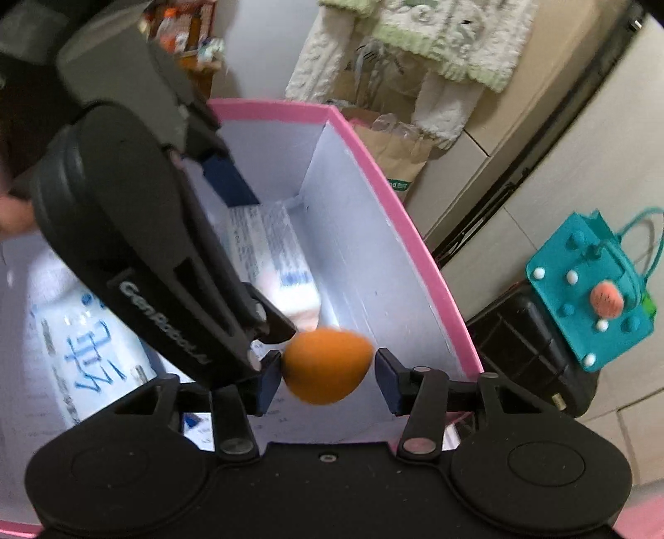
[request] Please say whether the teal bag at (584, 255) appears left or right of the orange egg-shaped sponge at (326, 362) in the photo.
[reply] right
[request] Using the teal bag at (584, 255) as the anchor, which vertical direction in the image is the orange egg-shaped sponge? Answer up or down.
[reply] down
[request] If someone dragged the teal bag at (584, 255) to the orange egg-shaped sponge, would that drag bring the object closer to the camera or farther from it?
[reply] closer
